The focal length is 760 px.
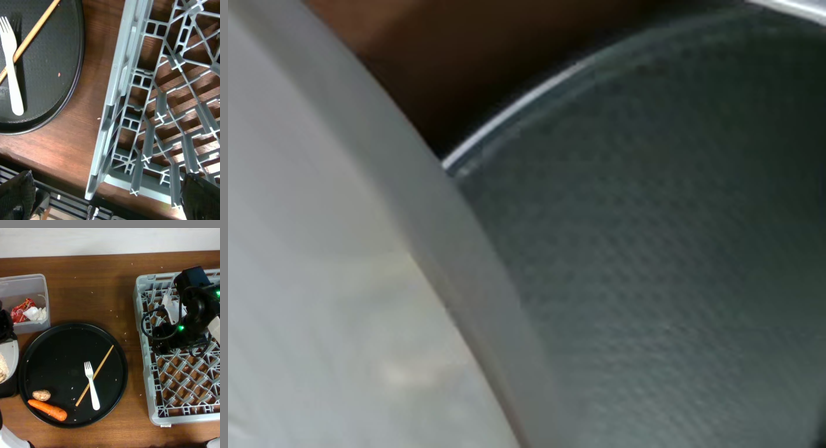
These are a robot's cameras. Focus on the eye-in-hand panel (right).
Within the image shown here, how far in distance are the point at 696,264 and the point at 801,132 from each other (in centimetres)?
5.6

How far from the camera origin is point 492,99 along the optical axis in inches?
8.82

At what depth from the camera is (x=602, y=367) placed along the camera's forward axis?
0.261 m

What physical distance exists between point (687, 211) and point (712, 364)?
0.208 ft

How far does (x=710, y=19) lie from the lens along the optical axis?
0.225 m

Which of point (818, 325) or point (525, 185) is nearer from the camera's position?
point (525, 185)

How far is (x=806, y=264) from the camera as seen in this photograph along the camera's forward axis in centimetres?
26.7

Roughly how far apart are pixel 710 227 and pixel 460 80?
0.312 ft

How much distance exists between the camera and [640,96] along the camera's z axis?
0.755 ft

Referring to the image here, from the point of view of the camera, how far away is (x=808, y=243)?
0.868 ft

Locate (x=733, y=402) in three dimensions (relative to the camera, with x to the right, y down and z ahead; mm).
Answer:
(80, 69, 281)

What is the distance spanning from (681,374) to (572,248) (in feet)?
0.228

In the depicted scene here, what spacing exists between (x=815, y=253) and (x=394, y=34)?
161 mm

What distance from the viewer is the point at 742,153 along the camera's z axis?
0.245m

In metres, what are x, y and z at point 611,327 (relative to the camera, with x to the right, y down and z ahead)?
(0.029, 0.036, 0.256)

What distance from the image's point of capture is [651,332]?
0.855 feet

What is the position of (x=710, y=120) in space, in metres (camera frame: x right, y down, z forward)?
(0.058, -0.032, 0.238)

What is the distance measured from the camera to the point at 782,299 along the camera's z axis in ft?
0.885

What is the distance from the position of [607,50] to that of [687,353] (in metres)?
0.112
